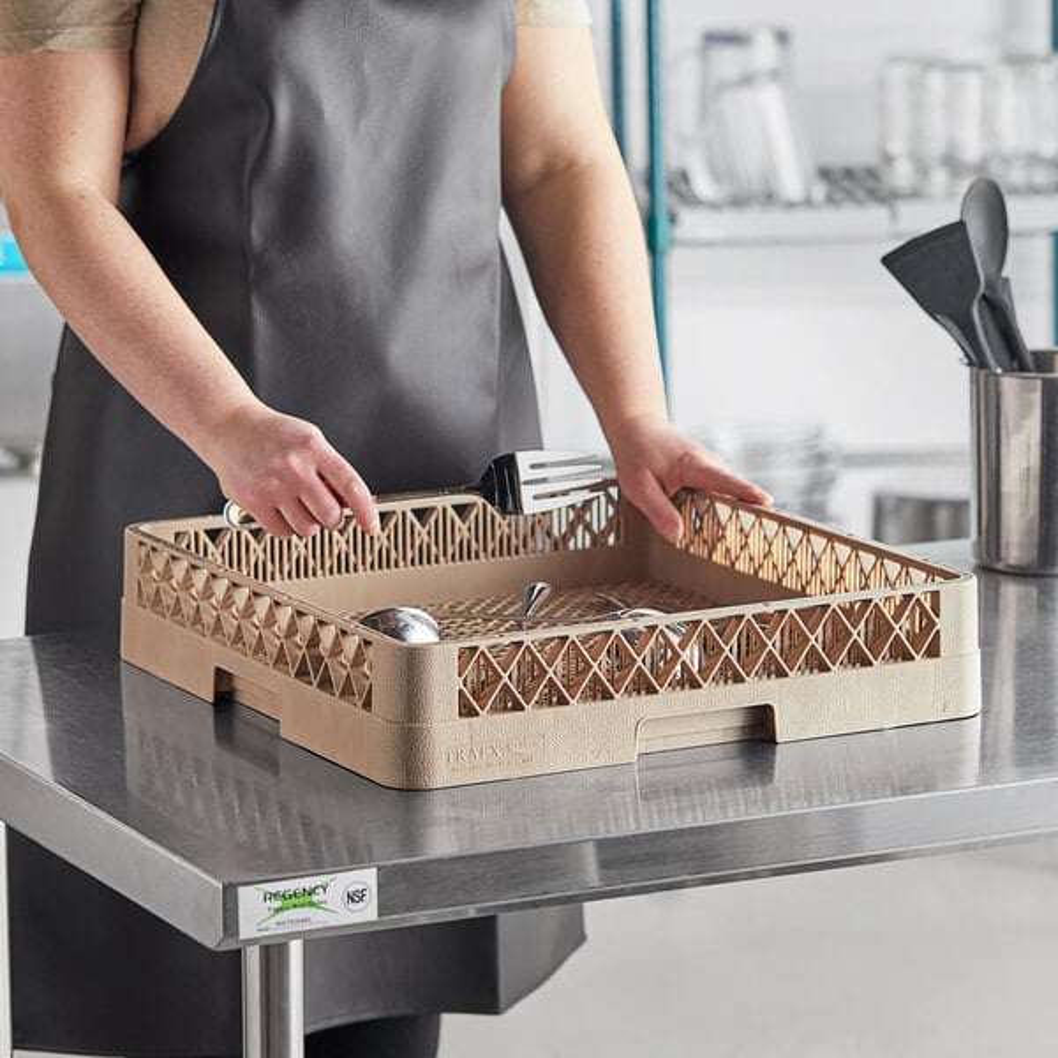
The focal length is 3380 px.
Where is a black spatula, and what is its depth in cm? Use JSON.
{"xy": [946, 284], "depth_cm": 294.5}
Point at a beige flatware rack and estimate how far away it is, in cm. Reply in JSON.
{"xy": [552, 669], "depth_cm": 227.1}
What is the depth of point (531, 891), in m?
2.18
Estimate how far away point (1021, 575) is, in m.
2.91
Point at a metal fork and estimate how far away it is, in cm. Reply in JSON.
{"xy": [510, 484], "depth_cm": 266.9}
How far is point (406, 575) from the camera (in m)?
2.66
